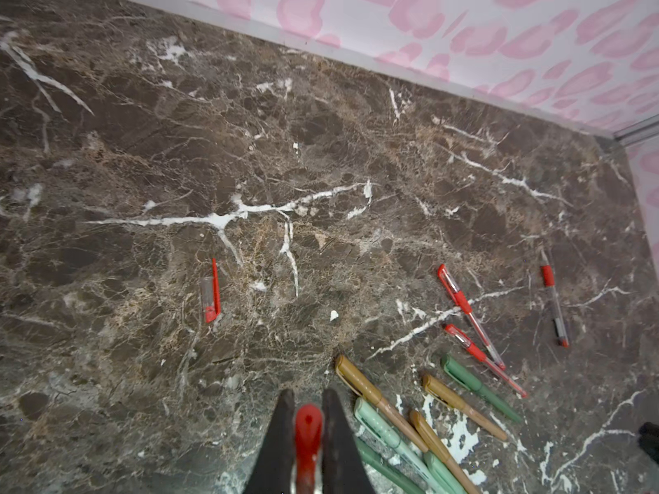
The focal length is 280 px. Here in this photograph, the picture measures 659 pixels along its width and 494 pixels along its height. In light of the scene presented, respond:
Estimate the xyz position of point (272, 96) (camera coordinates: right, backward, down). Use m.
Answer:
(-0.063, -0.298, -0.154)

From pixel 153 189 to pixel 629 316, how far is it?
2.547 ft

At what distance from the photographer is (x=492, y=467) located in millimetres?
345

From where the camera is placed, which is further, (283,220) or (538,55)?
(538,55)

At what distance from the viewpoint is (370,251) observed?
319 mm

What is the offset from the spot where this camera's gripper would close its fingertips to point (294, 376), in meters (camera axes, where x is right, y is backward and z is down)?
(-0.026, -0.163, 0.064)

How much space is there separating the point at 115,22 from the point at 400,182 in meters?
0.33

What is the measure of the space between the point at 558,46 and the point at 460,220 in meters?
0.28

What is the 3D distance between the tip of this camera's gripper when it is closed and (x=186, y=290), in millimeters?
178

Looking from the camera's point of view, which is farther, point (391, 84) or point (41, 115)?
point (391, 84)

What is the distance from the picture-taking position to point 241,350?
0.790 ft

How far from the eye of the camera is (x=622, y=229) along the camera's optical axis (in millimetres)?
587

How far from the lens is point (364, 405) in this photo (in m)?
0.27

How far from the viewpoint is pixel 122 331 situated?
0.670ft

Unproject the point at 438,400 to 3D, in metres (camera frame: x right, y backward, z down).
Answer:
(0.120, -0.320, 0.161)

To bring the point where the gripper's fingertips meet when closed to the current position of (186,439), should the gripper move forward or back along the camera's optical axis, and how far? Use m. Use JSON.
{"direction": "forward", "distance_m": 0.116}

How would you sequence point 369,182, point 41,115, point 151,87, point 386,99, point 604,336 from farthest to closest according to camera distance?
point 604,336 > point 386,99 > point 369,182 > point 151,87 > point 41,115

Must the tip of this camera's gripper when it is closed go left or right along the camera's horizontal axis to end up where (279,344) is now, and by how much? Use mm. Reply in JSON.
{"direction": "left", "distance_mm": 40}

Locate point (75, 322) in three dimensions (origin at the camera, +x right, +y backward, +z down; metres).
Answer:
(-0.190, -0.192, 0.053)

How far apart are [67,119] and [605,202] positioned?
0.83m

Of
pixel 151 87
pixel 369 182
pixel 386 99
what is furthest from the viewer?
pixel 386 99

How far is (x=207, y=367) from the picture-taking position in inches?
8.92

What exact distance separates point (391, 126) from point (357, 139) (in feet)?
0.19

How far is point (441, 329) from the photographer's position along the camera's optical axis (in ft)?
1.14

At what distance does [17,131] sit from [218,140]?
0.492 ft

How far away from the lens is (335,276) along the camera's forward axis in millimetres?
295
